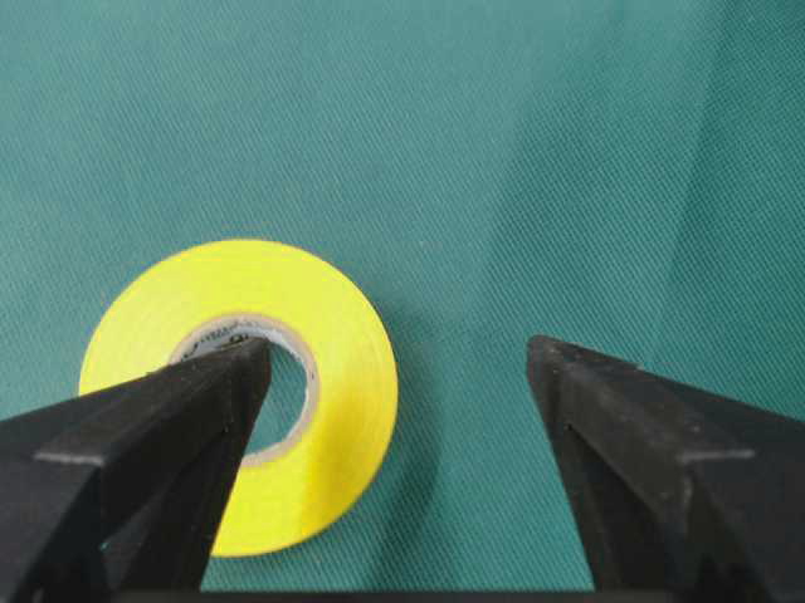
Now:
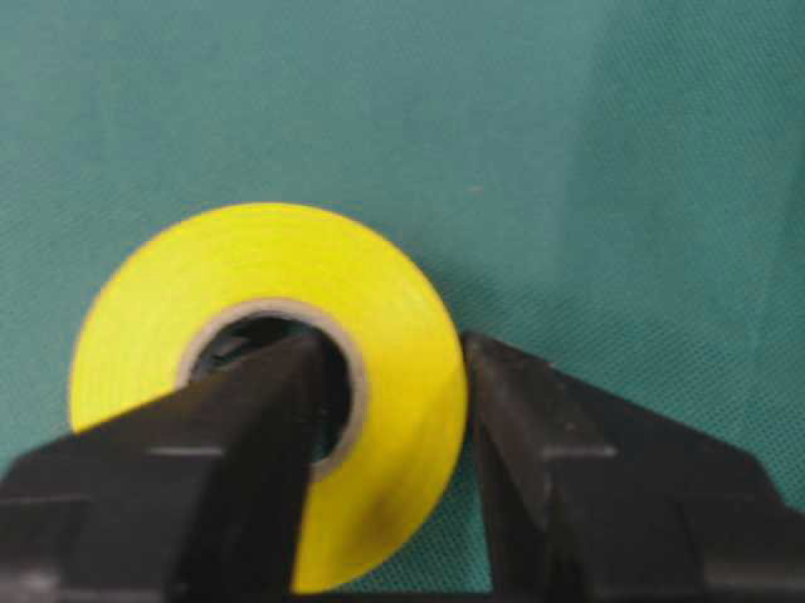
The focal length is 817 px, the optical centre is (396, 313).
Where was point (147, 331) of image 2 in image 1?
[156, 329]
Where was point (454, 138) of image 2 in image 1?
[405, 203]
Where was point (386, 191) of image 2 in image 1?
[350, 243]
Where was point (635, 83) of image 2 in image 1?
[548, 163]
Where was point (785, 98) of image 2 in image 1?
[668, 176]
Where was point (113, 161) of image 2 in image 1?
[134, 217]
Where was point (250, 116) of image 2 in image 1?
[244, 184]
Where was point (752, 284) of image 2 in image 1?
[647, 320]
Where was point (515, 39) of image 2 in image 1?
[453, 129]
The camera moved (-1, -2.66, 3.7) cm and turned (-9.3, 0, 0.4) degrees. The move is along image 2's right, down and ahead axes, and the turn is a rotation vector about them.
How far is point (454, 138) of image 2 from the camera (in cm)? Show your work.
Match in image 1: (405, 203)
Lens distortion: small
Corrected for the turn = (405, 203) rotated by (9.3, 0, -0.4) degrees = (404, 64)
Shift in y = 64 − 138 = -74 px
Pixels from centre = 64 − 313 = -249 px
Depth = (focal length × move down − pixels from centre × move ahead) ÷ shift = (817 × (-2.66) − (-249) × 3.7) ÷ (-74) = (-2173.22 − (-921.3)) ÷ (-74) = -1251.92 ÷ (-74) = 16.9 cm
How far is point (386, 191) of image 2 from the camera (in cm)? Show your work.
Match in image 1: (350, 243)
Lens distortion: small
Corrected for the turn = (350, 243) rotated by (9.3, 0, -0.4) degrees = (348, 107)
Shift in y = 107 − 191 = -84 px
Pixels from centre = 107 − 313 = -206 px
Depth = (focal length × move down − pixels from centre × move ahead) ÷ shift = (817 × (-2.66) − (-206) × 3.7) ÷ (-84) = (-2173.22 − (-762.2)) ÷ (-84) = -1411.02 ÷ (-84) = 16.8 cm
